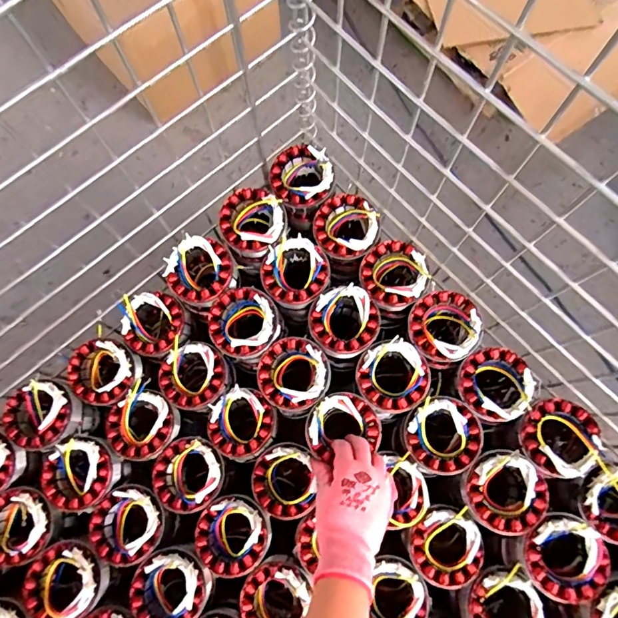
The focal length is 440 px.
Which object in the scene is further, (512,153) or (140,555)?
(512,153)

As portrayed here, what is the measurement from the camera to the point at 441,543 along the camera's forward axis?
589mm

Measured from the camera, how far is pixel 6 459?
0.537m

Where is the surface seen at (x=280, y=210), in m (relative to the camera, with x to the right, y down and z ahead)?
(-0.037, -0.125, 0.553)

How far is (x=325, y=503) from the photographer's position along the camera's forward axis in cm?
44.7

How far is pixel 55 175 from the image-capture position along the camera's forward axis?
366 millimetres

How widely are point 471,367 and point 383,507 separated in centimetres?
19.7

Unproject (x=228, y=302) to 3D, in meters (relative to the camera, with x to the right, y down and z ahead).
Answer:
(-0.102, -0.009, 0.550)

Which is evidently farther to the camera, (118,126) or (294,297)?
(294,297)

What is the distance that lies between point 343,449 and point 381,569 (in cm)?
15.8

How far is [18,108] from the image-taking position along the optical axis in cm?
30.1

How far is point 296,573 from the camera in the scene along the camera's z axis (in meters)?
0.511

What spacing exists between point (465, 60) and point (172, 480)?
38.80 inches

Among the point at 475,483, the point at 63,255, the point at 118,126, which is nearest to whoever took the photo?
the point at 118,126

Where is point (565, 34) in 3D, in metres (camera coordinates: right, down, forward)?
(0.533, -0.569, 0.906)

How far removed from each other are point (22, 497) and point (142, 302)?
0.894 ft

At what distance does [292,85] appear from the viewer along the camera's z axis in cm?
49.6

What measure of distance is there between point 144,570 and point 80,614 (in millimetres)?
81

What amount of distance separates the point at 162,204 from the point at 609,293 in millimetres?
1014

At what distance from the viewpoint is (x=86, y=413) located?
1.952ft

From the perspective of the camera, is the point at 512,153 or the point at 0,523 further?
the point at 512,153

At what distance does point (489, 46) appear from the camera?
892 millimetres

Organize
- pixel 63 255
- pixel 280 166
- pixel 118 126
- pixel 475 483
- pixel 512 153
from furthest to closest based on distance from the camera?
pixel 512 153 → pixel 280 166 → pixel 475 483 → pixel 63 255 → pixel 118 126
